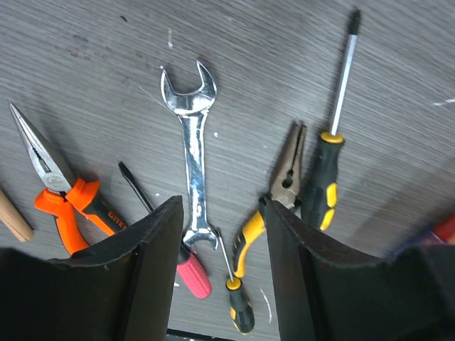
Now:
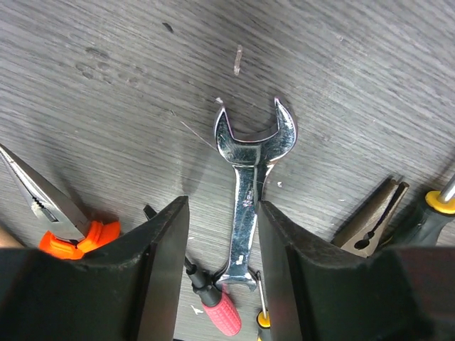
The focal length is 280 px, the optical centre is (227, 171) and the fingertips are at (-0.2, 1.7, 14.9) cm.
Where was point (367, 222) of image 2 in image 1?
[285, 161]
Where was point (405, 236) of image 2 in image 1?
[315, 170]
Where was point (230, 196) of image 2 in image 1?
[181, 149]
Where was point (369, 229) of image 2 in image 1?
[288, 168]
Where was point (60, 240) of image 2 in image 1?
[51, 192]
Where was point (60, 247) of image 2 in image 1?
[51, 199]
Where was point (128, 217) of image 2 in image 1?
[106, 176]
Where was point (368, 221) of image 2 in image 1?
[286, 160]
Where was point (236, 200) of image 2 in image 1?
[185, 150]
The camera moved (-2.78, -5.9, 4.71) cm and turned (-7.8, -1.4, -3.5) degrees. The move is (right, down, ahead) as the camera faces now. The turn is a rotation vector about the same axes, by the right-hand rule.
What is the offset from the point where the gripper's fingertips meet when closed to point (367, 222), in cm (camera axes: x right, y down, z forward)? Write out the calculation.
Same point in image 1: (285, 161)
Lens distortion: small
Corrected for the turn = (285, 161) rotated by (7.8, 1.4, 3.5) degrees = (295, 126)
Disparity in y = 126 - 222 = -96 px
Pixels from centre = 126 - 171 = -45 px
Depth = (focal length * move down - pixels from centre * move ahead) / disparity = (280 * (-5.9) - (-45) * 4.71) / (-96) = (-1652 - (-211.95)) / (-96) = -1440.05 / (-96) = 15.0 cm
Right of the camera = (x - centre x) * depth / focal length = (367 - 227) * 15.0 / 280 = 7.5 cm
Down from the camera = (y - centre y) * depth / focal length = (222 - 171) * 15.0 / 280 = 2.7 cm
Offset = (right, down, depth) - fingertips = (7.5, 2.7, 15.0) - (-0.2, 1.7, 14.9) = (7.7, 1.0, 0.1) cm
Between the fingers? no
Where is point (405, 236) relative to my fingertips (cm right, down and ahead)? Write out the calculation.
Same point in image 1: (315, 170)
Lens distortion: small
Corrected for the turn = (315, 170) rotated by (7.8, 1.4, 3.5) degrees = (324, 137)
Disparity in y = 137 - 236 = -99 px
Pixels from centre = 137 - 171 = -34 px
Depth = (focal length * move down - pixels from centre * move ahead) / disparity = (280 * (-5.9) - (-34) * 4.71) / (-99) = (-1652 - (-160.14)) / (-99) = -1491.86 / (-99) = 15.1 cm
Right of the camera = (x - centre x) * depth / focal length = (405 - 227) * 15.1 / 280 = 9.6 cm
Down from the camera = (y - centre y) * depth / focal length = (236 - 171) * 15.1 / 280 = 3.5 cm
Offset = (right, down, depth) - fingertips = (9.6, 3.5, 15.1) - (-0.2, 1.7, 14.9) = (9.8, 1.8, 0.2) cm
Between the fingers? no
